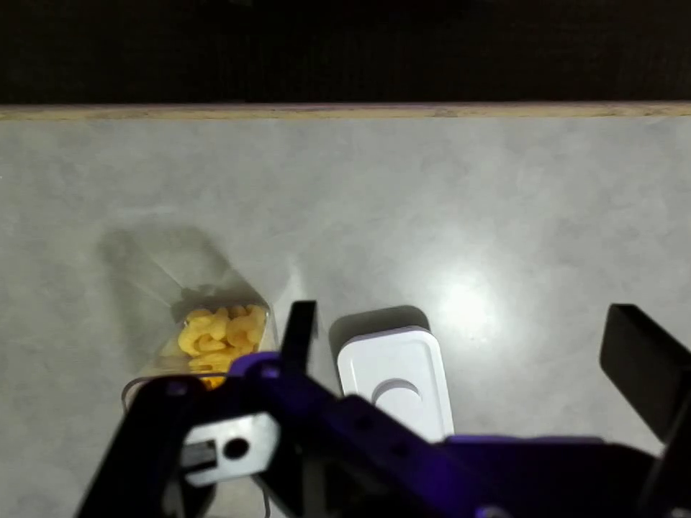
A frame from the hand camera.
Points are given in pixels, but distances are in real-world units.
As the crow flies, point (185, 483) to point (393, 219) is 43.1 cm.
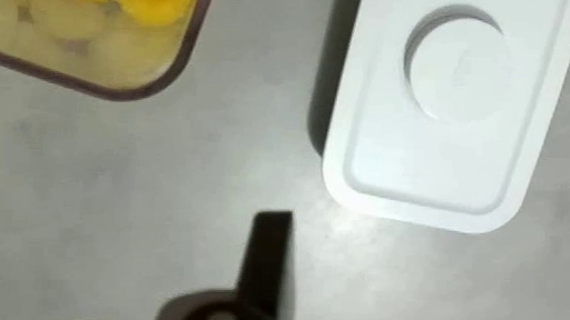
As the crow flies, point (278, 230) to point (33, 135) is 30.0 cm.
